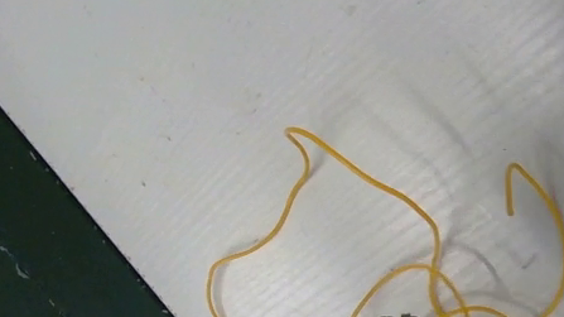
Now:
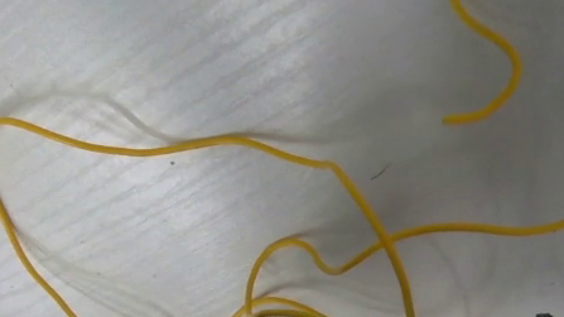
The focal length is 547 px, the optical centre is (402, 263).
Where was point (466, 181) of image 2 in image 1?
out of view
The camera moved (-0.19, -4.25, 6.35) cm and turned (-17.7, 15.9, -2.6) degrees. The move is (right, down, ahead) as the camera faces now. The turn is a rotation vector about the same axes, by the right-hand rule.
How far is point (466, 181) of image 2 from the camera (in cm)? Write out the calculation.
In image 1: out of view, so can't triangulate
Depth ≈ 14.7 cm
